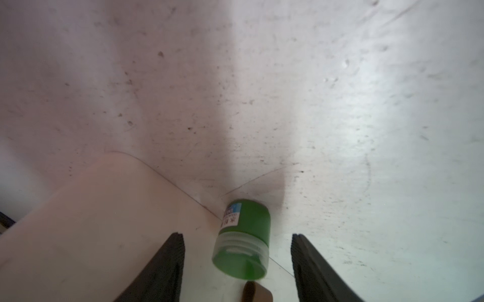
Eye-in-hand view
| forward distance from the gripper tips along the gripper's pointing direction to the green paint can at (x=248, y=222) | 0.3 inches |
